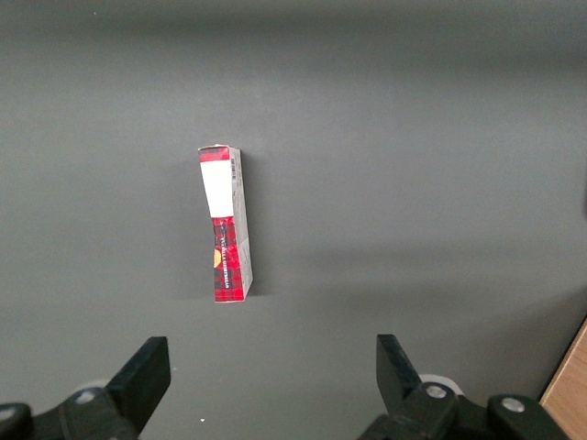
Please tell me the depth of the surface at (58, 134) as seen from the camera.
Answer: around 520 mm
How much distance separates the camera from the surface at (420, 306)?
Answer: around 572 mm
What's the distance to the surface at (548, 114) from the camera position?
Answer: around 516 mm
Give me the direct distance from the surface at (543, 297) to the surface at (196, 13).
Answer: around 678 mm
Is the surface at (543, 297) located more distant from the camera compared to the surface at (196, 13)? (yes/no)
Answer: yes
